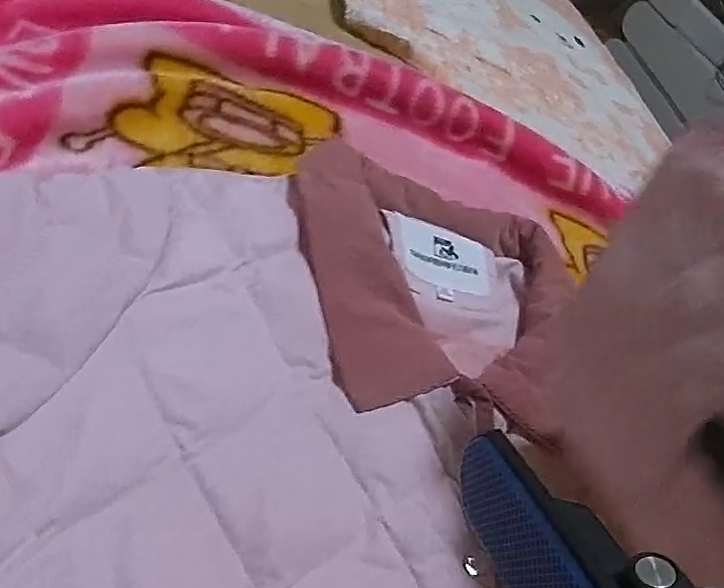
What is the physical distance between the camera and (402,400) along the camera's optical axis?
33.0cm

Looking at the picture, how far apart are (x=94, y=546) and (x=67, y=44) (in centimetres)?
33.6

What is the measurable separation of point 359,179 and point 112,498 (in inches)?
9.71

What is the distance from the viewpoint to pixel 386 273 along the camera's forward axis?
35.6 cm

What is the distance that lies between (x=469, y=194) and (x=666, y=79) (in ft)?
5.716

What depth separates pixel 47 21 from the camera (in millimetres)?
376

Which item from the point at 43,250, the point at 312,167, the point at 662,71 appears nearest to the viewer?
the point at 43,250

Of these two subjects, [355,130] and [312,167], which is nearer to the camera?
[312,167]

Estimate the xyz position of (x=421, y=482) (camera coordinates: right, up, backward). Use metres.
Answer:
(0.034, -0.096, -0.308)

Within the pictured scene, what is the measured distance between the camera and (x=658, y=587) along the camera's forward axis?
7.2 centimetres

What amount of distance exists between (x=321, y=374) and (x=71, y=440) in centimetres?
13.1

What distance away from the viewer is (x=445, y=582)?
28.1 cm

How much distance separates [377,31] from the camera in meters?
0.640

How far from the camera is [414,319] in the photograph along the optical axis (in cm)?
35.7

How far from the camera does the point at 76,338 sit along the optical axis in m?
0.243

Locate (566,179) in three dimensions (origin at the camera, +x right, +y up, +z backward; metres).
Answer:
(0.214, 0.112, -0.606)

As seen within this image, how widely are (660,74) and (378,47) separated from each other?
1.661 m

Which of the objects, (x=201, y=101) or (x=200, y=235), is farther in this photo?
(x=201, y=101)

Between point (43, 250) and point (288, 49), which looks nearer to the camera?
point (43, 250)

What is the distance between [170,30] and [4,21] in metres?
0.127

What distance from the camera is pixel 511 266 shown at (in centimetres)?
45.8

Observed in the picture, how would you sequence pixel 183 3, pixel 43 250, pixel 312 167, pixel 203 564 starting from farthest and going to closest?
pixel 183 3
pixel 312 167
pixel 43 250
pixel 203 564

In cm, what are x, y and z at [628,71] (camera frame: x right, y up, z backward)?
(100.7, 76.4, -200.0)
